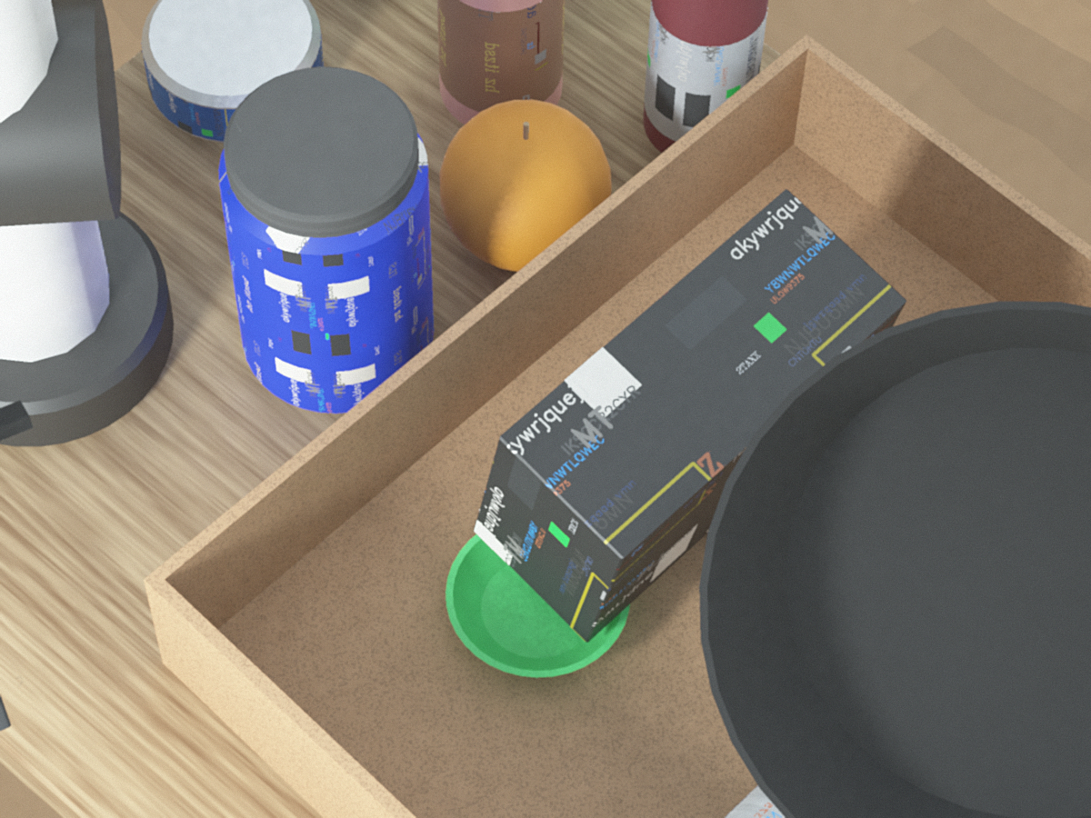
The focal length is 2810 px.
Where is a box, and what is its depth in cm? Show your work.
Position in the image: (673, 413)
Endpoints: (512, 568), (856, 252)
Span in the image = √((856 − 512)² + (568 − 252)²) = 467 px
True span ≈ 19.5 cm
Depth = focal length × true span ÷ span in the image = 2810 × 19.5 ÷ 467 = 117.3 cm
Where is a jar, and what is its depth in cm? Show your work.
Position in the image: (327, 234)
Endpoints: (229, 252), (429, 227)
Span in the image = √((429 − 229)² + (252 − 227)²) = 202 px
True span ≈ 8.5 cm
Depth = focal length × true span ÷ span in the image = 2810 × 8.5 ÷ 202 = 118.2 cm
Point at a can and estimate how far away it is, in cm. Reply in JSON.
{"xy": [223, 55], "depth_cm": 132.4}
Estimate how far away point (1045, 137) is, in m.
2.468
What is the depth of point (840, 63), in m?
1.276
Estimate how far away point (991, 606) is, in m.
1.057
